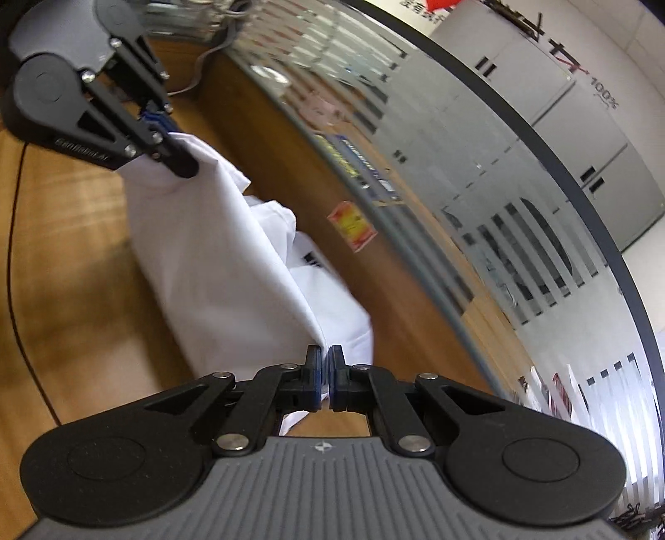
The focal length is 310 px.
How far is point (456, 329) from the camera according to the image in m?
0.323

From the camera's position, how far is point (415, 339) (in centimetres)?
35.7

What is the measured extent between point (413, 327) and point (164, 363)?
0.272 metres

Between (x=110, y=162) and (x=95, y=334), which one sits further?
(x=95, y=334)

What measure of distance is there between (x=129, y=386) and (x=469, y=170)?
0.373 metres

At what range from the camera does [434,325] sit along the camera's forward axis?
339 millimetres

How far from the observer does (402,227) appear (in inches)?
13.53

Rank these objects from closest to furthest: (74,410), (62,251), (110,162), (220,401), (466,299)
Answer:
(220,401) → (110,162) → (74,410) → (62,251) → (466,299)

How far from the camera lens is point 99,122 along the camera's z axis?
0.104 m

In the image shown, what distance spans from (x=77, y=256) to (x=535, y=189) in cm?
44.8

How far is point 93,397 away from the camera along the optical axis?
0.607 feet

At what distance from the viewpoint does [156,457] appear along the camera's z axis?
0.149 ft

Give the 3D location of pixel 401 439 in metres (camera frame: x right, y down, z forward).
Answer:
(0.015, 0.032, 0.056)

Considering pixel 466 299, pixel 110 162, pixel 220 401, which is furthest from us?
pixel 466 299

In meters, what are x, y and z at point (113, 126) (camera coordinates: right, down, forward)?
(-0.107, -0.078, 0.114)

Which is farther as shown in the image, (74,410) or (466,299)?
(466,299)

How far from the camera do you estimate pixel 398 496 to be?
0.041 metres

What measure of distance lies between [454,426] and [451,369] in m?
0.305

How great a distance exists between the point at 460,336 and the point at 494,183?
0.169 m

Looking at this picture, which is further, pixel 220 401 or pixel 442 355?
pixel 442 355

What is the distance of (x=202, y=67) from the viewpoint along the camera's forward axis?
46.3 cm

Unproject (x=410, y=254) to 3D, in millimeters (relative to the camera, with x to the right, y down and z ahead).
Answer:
(93, -29, 338)

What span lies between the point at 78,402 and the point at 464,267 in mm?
387
